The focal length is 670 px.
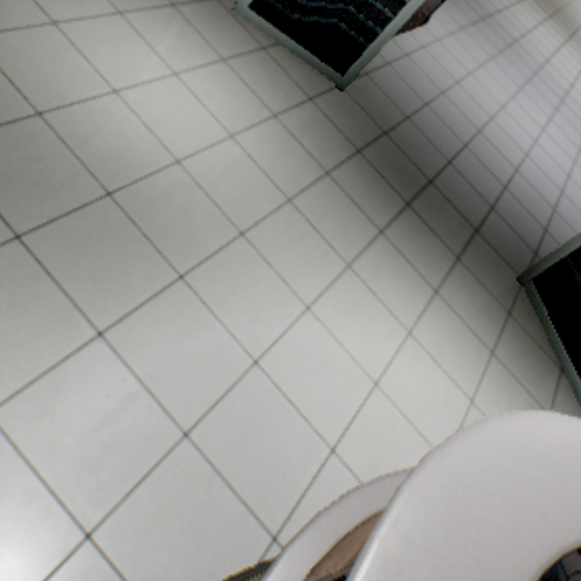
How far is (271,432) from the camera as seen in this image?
290cm

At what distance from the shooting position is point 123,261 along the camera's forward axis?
2.89 m

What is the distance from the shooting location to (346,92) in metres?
4.90

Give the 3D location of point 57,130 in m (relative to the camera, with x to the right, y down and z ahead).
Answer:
(-1.07, -0.75, 3.03)

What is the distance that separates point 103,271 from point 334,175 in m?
1.86

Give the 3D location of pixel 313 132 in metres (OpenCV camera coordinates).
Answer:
(0.16, -1.06, 4.31)

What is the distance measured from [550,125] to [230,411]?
20.1 ft

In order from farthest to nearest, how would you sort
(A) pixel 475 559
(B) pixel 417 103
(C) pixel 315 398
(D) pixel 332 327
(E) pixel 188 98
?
(B) pixel 417 103, (E) pixel 188 98, (D) pixel 332 327, (C) pixel 315 398, (A) pixel 475 559

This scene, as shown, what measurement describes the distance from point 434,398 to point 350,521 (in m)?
1.83

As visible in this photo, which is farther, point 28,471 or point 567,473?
point 28,471

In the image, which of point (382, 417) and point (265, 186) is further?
point (265, 186)

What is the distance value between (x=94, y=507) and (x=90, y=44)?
7.69 ft

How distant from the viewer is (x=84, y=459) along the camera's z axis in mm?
2393

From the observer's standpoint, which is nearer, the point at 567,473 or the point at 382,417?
the point at 567,473

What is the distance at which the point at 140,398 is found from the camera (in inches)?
103

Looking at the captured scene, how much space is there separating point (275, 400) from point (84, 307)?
903 mm

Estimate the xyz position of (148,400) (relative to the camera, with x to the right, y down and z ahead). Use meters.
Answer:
(-0.53, 0.39, 2.64)

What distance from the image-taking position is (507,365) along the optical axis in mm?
4202

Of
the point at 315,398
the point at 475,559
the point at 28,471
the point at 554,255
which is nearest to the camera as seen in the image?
the point at 475,559

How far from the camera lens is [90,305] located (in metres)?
2.69

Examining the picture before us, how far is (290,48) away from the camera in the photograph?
15.4 feet

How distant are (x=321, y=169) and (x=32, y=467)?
2.49m

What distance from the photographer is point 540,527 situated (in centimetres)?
166
